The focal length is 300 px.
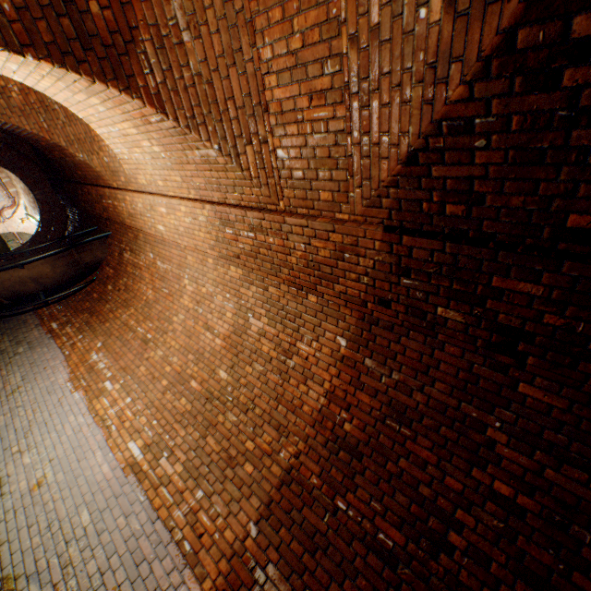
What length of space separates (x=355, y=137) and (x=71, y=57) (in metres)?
2.67

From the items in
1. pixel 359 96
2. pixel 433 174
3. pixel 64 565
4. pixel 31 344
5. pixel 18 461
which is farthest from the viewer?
pixel 31 344

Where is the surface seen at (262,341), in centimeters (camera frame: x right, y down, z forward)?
(-46, 64, 414)

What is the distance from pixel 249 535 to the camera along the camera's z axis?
118 inches

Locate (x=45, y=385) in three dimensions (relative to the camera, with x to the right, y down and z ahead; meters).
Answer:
(-4.61, 1.66, 5.45)

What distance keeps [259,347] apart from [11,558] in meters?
3.49

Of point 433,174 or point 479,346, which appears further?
point 479,346

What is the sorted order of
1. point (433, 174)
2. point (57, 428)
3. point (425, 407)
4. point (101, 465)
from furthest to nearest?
point (57, 428) → point (101, 465) → point (425, 407) → point (433, 174)

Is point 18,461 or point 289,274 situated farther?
point 18,461

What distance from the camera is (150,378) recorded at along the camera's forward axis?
16.5 ft

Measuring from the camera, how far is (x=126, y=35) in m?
2.61

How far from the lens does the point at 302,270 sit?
3.23 m

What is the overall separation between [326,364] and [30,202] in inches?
891

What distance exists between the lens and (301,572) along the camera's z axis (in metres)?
2.70

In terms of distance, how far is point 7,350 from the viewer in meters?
6.63

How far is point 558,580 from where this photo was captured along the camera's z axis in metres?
2.06

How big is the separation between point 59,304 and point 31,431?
4.49m

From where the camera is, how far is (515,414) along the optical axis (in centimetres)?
229

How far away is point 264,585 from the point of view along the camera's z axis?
268cm

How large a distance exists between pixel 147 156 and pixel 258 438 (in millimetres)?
4102

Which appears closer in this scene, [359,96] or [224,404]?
[359,96]

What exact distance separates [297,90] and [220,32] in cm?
86

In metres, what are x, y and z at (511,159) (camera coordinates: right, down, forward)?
(1.12, -0.71, 1.53)
